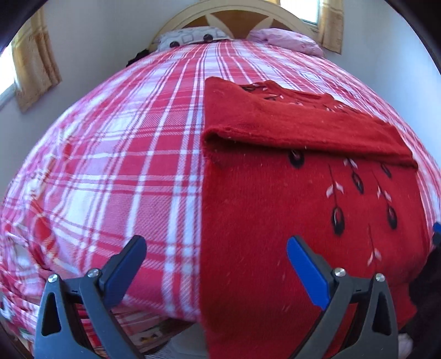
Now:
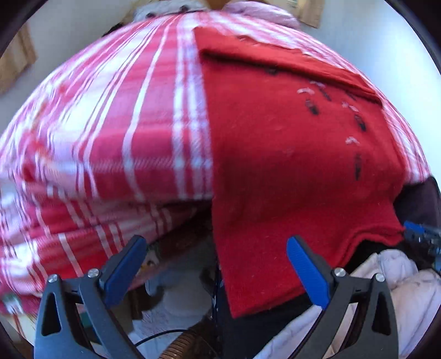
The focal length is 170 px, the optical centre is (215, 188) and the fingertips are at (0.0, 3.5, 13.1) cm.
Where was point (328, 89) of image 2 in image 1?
[360, 170]
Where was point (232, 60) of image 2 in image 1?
[247, 145]
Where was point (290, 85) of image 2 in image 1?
[317, 179]
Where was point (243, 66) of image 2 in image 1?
[261, 152]
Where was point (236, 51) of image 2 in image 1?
[254, 130]
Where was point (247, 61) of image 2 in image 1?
[266, 145]
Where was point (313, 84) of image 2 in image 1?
[345, 167]
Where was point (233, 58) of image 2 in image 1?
[249, 142]
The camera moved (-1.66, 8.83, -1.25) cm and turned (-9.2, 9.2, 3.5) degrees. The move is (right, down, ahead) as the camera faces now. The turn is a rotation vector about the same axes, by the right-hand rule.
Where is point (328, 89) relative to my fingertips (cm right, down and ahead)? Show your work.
Match in image 1: (360, 170)
Lens distortion: too large to triangulate
Depth by eye ≈ 17.7 cm
Right of the camera ≈ 16.6 cm
Down from the camera ≈ -14.6 cm
Offset = (right, down, depth) - fingertips = (16.6, -14.6, 17.7) - (0.0, 3.5, 13.1) = (16.6, -18.1, 4.6) cm
If I closed now, would that point be between the fingertips? no
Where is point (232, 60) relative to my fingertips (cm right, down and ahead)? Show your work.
Match in image 1: (247, 145)
Lens distortion: too large to triangulate
Depth by eye ≈ 16.6 cm
Right of the camera ≈ 2.1 cm
Down from the camera ≈ -15.8 cm
Offset = (right, down, depth) - fingertips = (2.1, -15.8, 16.6) - (0.0, 3.5, 13.1) = (2.1, -19.3, 3.5) cm
If I closed now, would that point be between the fingertips? no
